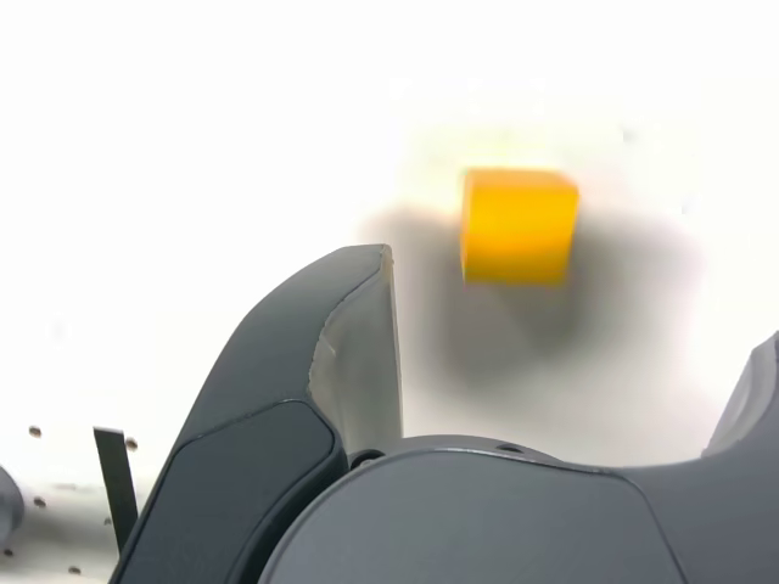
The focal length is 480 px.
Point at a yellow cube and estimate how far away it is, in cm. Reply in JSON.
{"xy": [517, 212], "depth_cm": 18.1}
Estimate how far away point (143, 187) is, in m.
0.23
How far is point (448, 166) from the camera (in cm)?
21.5
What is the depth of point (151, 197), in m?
0.23
